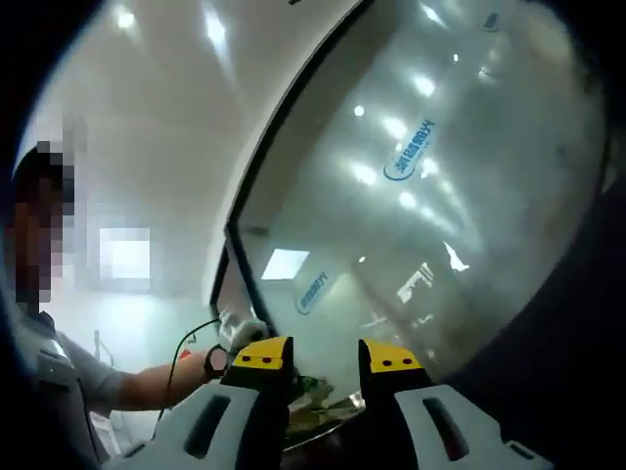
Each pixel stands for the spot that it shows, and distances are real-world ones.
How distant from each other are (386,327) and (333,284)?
25.8 centimetres

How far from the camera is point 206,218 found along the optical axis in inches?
55.68

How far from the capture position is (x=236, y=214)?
1.486m

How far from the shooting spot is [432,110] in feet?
1.609

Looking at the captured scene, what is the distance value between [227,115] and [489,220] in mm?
1379

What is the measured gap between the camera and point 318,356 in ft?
2.549

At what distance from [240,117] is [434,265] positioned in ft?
4.253

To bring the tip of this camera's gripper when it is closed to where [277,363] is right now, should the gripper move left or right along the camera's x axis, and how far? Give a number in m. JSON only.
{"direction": "left", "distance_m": 0.031}

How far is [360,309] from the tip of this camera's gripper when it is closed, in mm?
568

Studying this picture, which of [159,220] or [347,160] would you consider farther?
[159,220]

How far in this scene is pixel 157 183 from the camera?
3.413 feet

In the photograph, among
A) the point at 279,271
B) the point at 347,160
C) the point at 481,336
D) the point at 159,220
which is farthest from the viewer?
the point at 159,220

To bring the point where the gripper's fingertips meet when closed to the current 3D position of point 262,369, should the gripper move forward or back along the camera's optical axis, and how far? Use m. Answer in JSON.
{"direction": "back", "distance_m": 0.057}

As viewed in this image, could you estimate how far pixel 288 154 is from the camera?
102.8 cm

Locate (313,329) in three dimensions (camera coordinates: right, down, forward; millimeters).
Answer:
(-40, 373, 810)

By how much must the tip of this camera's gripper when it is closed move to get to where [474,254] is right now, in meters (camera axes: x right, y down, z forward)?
(0.367, -0.020, 0.288)

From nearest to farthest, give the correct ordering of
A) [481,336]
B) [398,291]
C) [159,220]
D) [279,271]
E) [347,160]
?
[481,336] → [398,291] → [347,160] → [279,271] → [159,220]

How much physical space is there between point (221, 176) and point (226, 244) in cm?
49.4

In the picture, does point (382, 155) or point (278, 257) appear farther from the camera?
point (278, 257)

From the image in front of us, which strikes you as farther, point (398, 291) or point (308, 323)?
point (308, 323)

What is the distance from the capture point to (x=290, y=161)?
1002mm

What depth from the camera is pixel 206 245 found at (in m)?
1.557

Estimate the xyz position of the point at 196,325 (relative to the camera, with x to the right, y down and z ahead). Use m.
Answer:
(-1.253, 0.844, 1.642)

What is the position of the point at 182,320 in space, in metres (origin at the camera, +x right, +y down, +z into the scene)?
(-1.390, 0.797, 1.590)

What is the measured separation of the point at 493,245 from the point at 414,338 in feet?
1.103

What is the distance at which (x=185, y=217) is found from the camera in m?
1.310

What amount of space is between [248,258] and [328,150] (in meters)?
0.838
